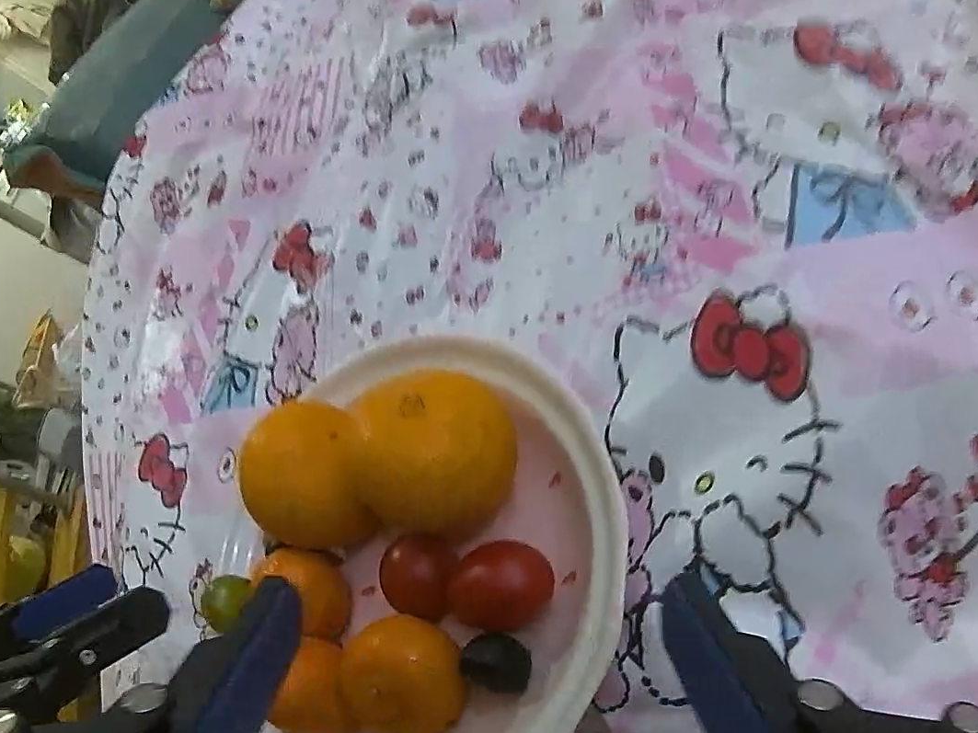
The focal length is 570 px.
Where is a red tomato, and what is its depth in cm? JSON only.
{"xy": [500, 588], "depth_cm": 18.1}
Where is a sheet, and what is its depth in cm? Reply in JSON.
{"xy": [837, 152], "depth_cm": 16.8}
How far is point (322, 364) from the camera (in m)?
0.285
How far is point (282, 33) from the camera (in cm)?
43.4
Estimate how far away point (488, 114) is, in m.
0.282
